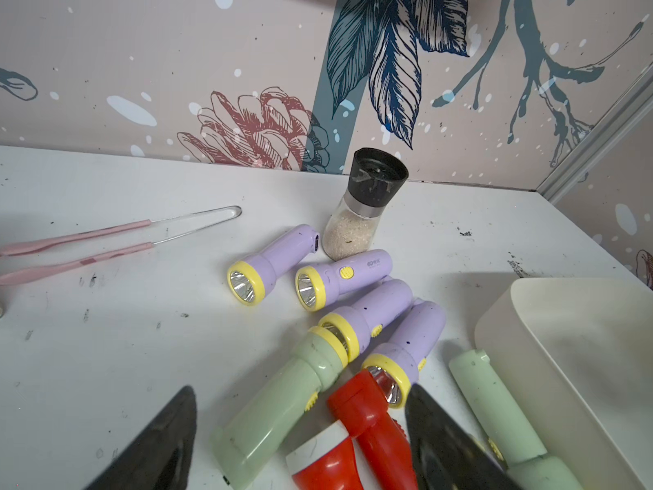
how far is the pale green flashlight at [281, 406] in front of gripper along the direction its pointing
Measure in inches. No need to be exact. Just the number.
3
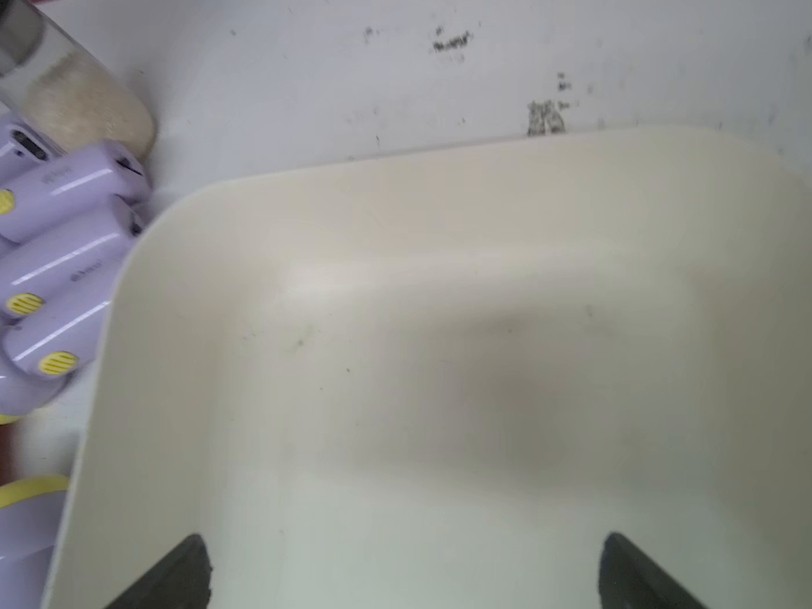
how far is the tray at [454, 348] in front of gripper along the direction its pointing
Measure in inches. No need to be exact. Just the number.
4
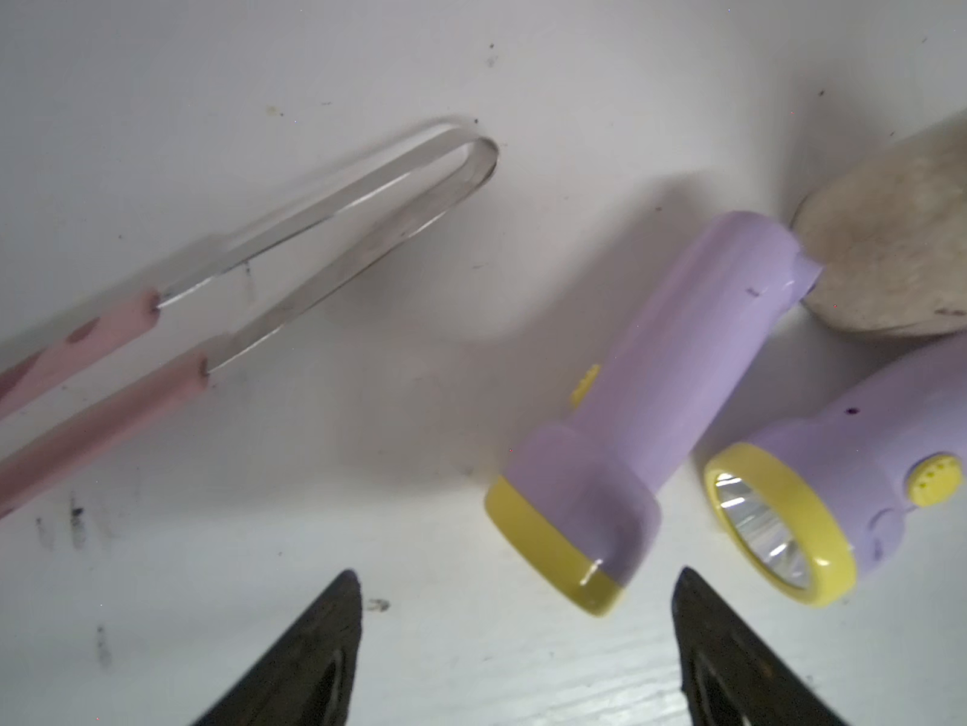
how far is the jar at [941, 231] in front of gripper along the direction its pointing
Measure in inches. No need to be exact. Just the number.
2
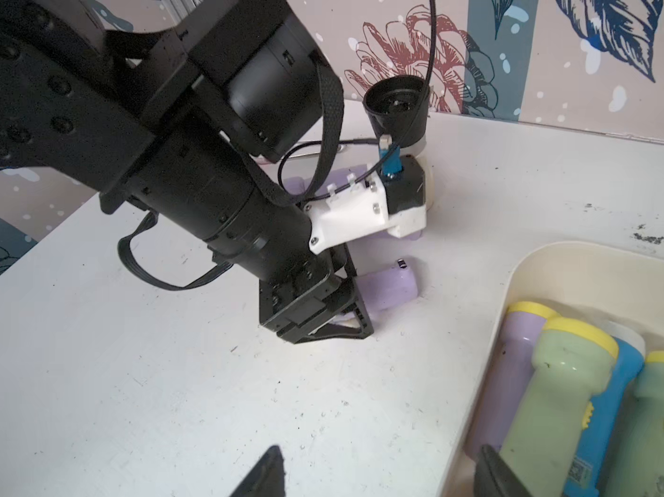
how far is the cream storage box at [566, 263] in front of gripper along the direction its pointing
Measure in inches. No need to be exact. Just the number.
7
